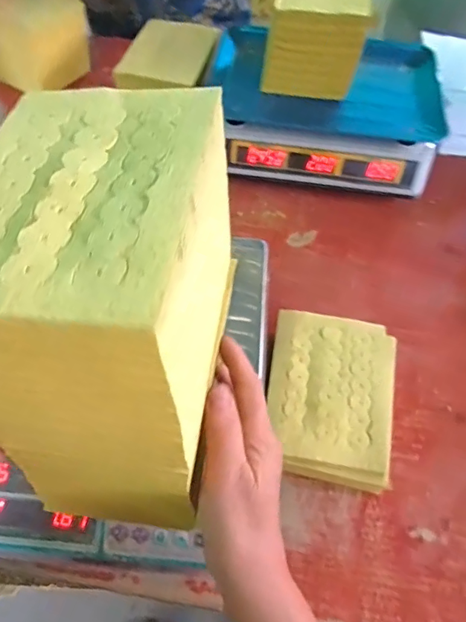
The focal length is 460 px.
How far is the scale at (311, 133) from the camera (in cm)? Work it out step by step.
Edges: (204, 84), (445, 112)
Real size ≈ 37.0 cm
Size in pixels = sqrt((445 - 204)^2 + (112 - 84)^2) = 243 px
Distance from the camera = focal length * real size / size in pixels = 460 * 37.0 / 243 = 70.0 cm
